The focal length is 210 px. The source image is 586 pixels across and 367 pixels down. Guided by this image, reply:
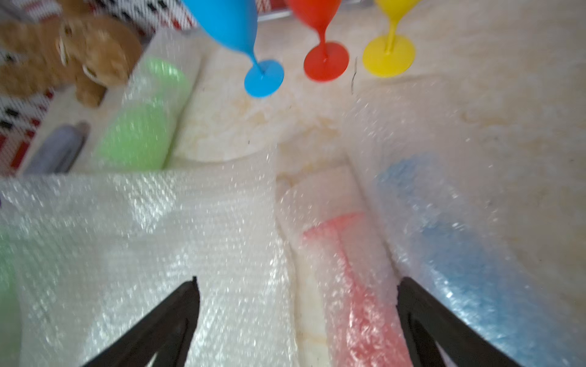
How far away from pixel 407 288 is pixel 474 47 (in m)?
0.375

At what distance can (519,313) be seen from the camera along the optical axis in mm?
150

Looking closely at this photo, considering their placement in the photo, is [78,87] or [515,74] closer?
[515,74]

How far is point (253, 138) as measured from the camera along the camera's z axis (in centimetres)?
34.5

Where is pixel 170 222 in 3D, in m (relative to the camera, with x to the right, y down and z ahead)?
(-0.202, 0.063, 0.333)

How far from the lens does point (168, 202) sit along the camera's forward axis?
346 mm

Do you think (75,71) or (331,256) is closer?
(331,256)

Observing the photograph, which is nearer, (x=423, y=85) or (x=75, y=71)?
(x=423, y=85)

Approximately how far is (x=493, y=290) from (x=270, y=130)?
1.015ft

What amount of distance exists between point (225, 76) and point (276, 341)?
42.3 centimetres

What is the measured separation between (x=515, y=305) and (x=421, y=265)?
6.6cm

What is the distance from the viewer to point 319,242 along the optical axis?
0.200m

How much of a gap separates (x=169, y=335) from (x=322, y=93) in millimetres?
336

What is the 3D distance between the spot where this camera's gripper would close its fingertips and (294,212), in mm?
130

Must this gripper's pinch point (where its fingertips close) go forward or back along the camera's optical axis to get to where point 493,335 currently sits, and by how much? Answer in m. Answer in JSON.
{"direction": "forward", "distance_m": 0.051}

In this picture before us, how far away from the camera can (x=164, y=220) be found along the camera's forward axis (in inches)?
13.25

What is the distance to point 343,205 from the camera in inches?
8.37

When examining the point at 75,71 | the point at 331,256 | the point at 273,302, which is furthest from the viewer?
the point at 75,71

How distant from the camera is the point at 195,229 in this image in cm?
31.7

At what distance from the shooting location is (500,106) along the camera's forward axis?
0.868ft

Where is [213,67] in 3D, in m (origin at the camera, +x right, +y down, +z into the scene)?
(-0.169, -0.221, 0.428)

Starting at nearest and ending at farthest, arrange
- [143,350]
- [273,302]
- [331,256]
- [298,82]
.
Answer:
[143,350]
[331,256]
[273,302]
[298,82]

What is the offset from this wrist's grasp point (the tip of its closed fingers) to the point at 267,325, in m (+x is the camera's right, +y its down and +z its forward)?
(-0.033, 0.113, 0.154)

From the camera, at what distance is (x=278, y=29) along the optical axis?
16.52 inches

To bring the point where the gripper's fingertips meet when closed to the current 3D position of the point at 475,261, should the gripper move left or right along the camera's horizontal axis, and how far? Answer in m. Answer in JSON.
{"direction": "right", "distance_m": 0.146}

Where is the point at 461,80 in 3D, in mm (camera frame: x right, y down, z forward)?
(235, -131, 288)

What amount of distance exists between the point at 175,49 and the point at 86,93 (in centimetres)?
26.5
